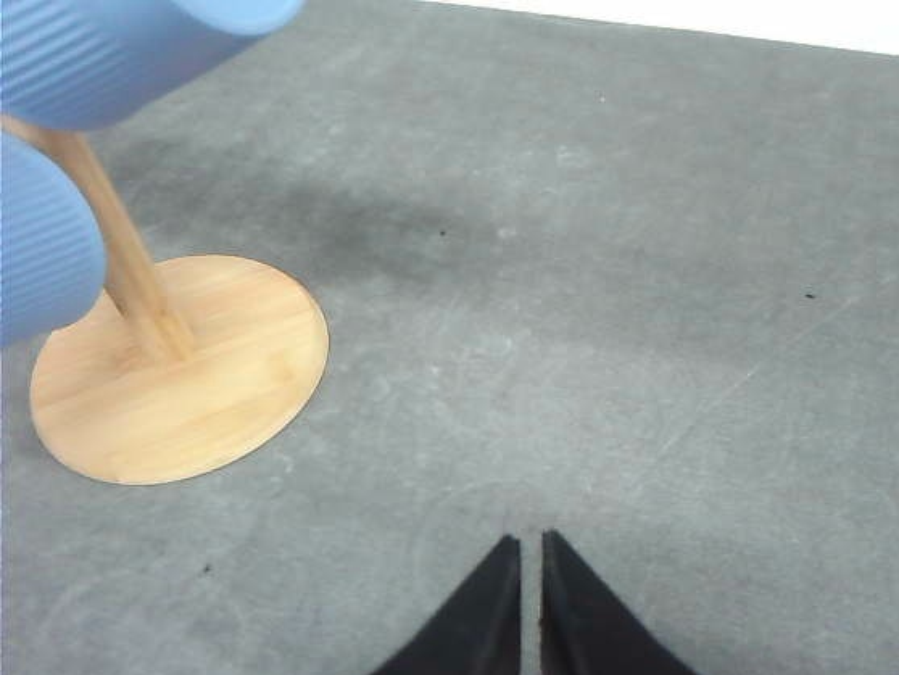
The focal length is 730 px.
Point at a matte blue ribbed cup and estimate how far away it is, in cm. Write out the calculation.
Pixel: (52, 245)
Edge pixels: (53, 161), (53, 329)
Span in the image = 329 - 161 = 168 px
Real span ≈ 5.0 cm
Depth = focal length * real span / span in the image = 730 * 5.0 / 168 = 21.7 cm
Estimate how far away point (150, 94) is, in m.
0.215
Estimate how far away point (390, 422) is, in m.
0.372
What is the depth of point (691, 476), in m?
0.351
